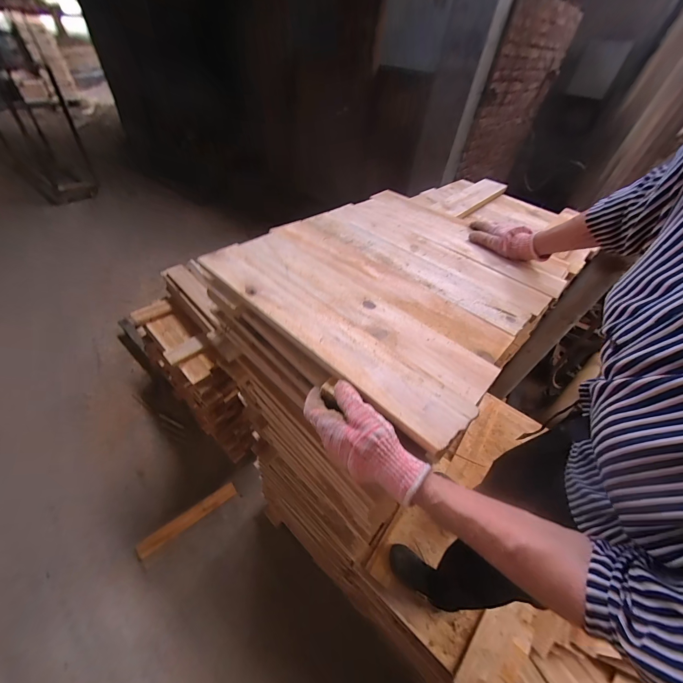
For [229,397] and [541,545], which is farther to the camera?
[229,397]

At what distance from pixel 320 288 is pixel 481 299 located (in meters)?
0.28

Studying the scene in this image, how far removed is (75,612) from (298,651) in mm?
1000

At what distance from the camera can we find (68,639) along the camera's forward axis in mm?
1234

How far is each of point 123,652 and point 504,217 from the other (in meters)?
2.21

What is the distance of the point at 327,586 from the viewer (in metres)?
1.44

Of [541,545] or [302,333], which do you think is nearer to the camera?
[541,545]

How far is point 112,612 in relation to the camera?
4.213 ft

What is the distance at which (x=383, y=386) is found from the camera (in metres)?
0.36

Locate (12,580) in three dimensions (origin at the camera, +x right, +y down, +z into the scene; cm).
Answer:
(-151.6, 109.8, 132.9)

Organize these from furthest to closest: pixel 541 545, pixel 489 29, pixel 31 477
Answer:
pixel 31 477
pixel 489 29
pixel 541 545

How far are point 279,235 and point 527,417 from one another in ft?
4.54

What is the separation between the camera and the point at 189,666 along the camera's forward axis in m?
1.20

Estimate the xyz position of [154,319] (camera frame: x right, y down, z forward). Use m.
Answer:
(-0.812, -0.096, 1.253)

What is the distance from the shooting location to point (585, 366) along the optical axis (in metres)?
2.14

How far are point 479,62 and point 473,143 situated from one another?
667 millimetres

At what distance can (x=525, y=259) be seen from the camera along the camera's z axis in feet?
1.96

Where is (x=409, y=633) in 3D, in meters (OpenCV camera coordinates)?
(0.207, 0.886, 0.878)

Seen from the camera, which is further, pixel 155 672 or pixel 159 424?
pixel 159 424

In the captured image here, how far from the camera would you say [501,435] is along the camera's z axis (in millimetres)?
1289

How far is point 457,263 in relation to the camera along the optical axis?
578 millimetres

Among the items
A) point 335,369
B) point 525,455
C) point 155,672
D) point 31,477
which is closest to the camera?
point 335,369

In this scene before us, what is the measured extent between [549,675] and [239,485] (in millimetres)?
1459
